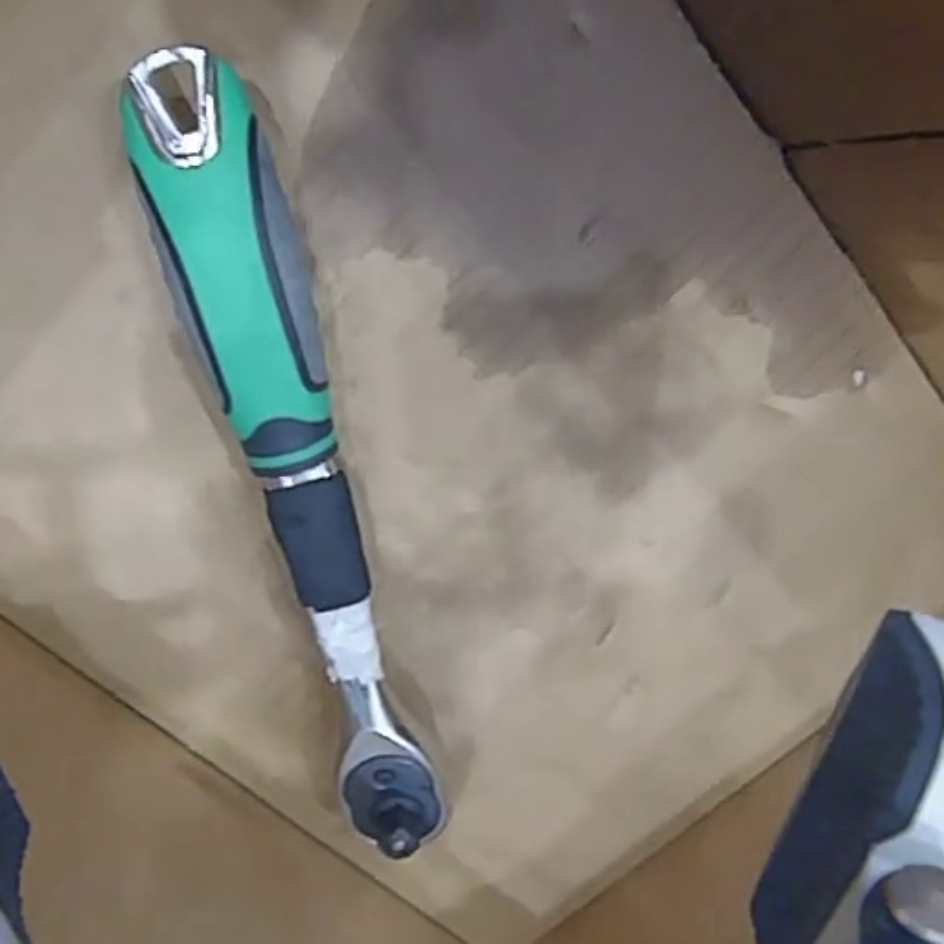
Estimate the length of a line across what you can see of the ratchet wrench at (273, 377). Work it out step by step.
True size ≈ 20.0 cm
Endpoints: (166, 46), (423, 843)
Size in the image = sqrt((423 - 166)^2 + (843 - 46)^2) = 837 px
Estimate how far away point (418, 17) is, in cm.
18.5
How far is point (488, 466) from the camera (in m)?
0.232
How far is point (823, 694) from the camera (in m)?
0.276
